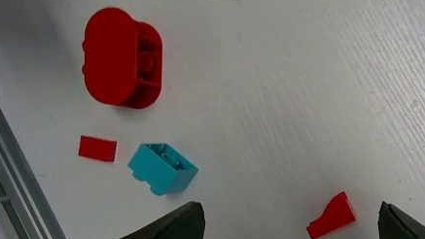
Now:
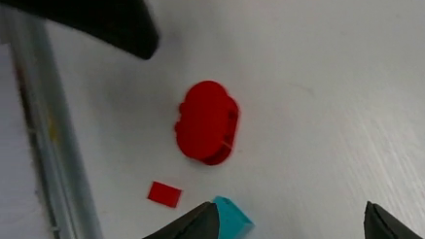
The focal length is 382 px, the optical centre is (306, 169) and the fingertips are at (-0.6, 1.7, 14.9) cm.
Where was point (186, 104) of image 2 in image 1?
[87, 41]
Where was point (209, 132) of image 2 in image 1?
[119, 72]
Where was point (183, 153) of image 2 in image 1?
[98, 101]
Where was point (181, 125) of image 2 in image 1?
[87, 69]
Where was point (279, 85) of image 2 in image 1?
out of view
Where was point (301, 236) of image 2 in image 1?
[251, 175]
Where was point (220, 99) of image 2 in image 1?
[127, 29]
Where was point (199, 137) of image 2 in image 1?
[113, 79]
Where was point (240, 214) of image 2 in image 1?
[182, 159]
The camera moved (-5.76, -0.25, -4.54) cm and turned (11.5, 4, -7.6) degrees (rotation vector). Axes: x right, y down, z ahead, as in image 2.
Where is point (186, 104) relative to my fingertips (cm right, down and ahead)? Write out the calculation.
Match in image 1: (87, 41)
Lens distortion: small
Without the rotation = (87, 41) rotated by (-11.5, -4, 7.6) degrees = (77, 90)
Disparity in x = 77 − 186 = -109 px
Pixels from centre = 77 − 306 = -229 px
Depth = (focal length × move right − pixels from centre × move ahead) / disparity = (382 × (-5.76) − (-229) × (-4.54)) / (-109) = (-2200.32 − 1039.66) / (-109) = -3239.98 / (-109) = 29.7 cm
Right of the camera = (x − centre x) × depth / focal length = (186 − 306) × 29.7 / 382 = -9.3 cm
Down from the camera = (y − centre y) × depth / focal length = (104 − 169) × 29.7 / 382 = -5.1 cm
From the fingertips = (right, down, depth) − fingertips = (-9.3, -5.1, 29.7) − (-0.6, 1.7, 14.9) = (-8.7, -6.8, 14.8) cm
Is that point where the fingertips would close? no
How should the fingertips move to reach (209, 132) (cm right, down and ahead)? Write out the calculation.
Match in image 1: (119, 72)
Lens distortion: small
Without the rotation = (119, 72) rotated by (-11.5, -4, 7.6) degrees = (102, 123)
Disparity in x = 102 − 209 = -107 px
Pixels from centre = 102 − 306 = -204 px
Depth = (focal length × move right − pixels from centre × move ahead) / disparity = (382 × (-5.76) − (-204) × (-4.54)) / (-107) = (-2200.32 − 926.16) / (-107) = -3126.48 / (-107) = 29.2 cm
Right of the camera = (x − centre x) × depth / focal length = (209 − 306) × 29.2 / 382 = -7.4 cm
Down from the camera = (y − centre y) × depth / focal length = (132 − 169) × 29.2 / 382 = -2.8 cm
From the fingertips = (right, down, depth) − fingertips = (-7.4, -2.8, 29.2) − (-0.6, 1.7, 14.9) = (-6.8, -4.5, 14.3) cm
Is that point where the fingertips would close? no
